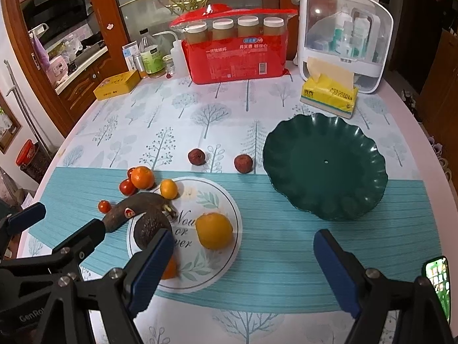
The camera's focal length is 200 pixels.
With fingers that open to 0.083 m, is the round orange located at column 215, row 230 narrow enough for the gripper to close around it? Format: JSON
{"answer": true}
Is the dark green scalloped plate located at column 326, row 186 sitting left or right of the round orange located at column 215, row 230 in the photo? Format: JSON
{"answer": "right"}
